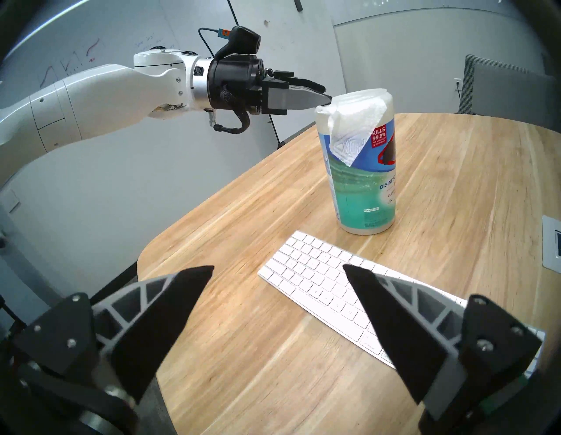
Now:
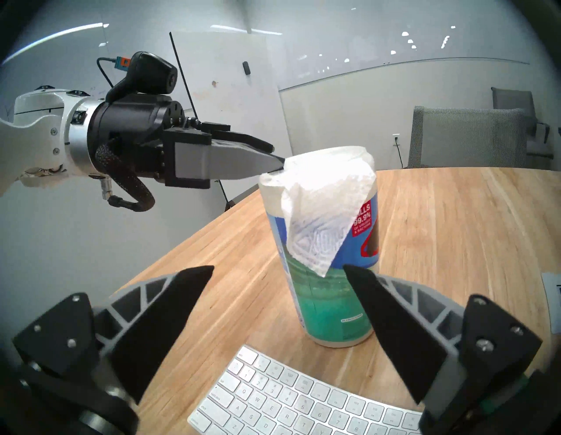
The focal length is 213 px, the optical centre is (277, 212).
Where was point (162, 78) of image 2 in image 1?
[252, 44]
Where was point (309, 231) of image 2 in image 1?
[343, 140]
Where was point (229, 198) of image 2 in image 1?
[281, 139]
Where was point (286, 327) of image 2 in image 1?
[326, 223]
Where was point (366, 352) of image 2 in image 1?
[381, 239]
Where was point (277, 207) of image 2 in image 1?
[325, 127]
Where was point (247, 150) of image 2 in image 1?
[309, 91]
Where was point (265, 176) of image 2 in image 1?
[319, 108]
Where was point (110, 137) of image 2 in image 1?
[222, 84]
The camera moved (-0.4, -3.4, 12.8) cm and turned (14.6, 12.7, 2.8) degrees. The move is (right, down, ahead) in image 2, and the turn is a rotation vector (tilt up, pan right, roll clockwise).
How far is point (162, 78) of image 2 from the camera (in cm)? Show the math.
In image 1: (252, 44)
Lens distortion: too large to triangulate
Depth by eye ≈ 16.6 cm
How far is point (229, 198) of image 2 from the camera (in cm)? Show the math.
In image 1: (281, 139)
Lens distortion: small
Corrected for the turn = (281, 139) rotated by (-14.6, -12.7, -2.8) degrees = (232, 196)
Shift in x = 232 − 229 = 3 px, too small to triangulate
Depth by eye ≈ 194.6 cm
